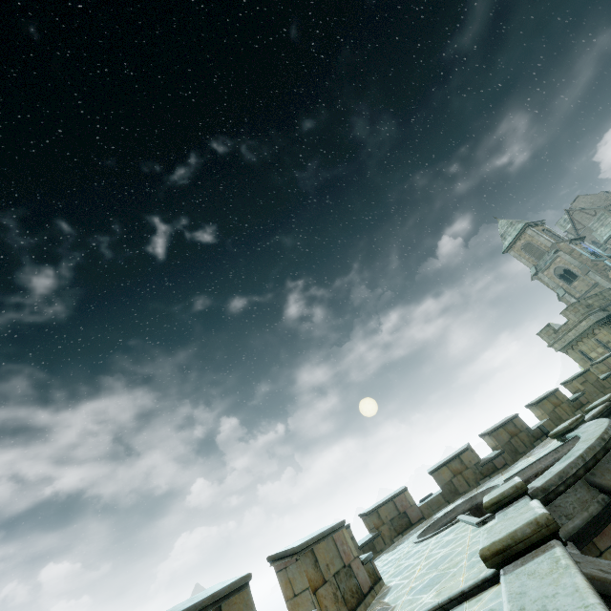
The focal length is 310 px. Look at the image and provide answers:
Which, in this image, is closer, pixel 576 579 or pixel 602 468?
pixel 576 579

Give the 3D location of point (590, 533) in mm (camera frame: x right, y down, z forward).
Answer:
(5404, 4318, 5793)

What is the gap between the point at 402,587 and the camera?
5.93 m

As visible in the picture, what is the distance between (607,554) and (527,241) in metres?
53.6

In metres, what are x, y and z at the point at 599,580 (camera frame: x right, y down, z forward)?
(2.91, 2.73, 3.03)

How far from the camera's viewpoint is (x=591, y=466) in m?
6.37

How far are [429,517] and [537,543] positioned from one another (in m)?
12.7

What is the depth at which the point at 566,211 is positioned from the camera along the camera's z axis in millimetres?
67688

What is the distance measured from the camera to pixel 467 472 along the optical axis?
13742 millimetres

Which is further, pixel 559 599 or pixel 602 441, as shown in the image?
pixel 602 441

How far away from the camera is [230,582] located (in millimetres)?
4141

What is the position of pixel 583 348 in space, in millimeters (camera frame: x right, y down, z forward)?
(22902, 3575, 25141)

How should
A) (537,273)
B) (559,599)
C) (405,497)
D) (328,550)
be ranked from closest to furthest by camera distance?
(559,599), (328,550), (405,497), (537,273)

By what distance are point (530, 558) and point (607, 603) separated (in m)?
0.67

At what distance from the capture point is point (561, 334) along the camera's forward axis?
25953mm

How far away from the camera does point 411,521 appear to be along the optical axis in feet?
44.2

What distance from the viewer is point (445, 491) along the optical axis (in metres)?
13.9

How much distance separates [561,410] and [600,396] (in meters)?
3.40

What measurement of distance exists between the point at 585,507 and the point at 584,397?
47.8 ft

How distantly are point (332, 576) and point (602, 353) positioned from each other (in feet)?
96.4

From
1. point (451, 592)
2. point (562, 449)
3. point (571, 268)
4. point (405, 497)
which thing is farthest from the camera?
point (571, 268)

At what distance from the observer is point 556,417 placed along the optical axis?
15312mm

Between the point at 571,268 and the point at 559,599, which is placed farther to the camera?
the point at 571,268
